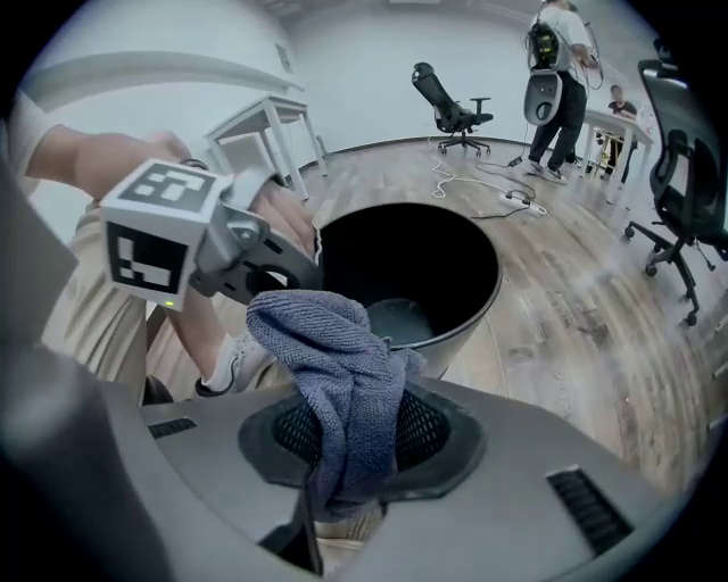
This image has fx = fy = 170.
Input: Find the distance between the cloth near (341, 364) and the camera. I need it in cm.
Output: 7.8 cm
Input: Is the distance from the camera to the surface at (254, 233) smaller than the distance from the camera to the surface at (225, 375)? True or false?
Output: true
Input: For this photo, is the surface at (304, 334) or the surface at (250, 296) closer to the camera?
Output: the surface at (304, 334)
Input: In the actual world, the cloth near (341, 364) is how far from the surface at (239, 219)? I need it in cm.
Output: 10.6 cm
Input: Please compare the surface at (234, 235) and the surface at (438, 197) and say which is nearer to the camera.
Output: the surface at (234, 235)
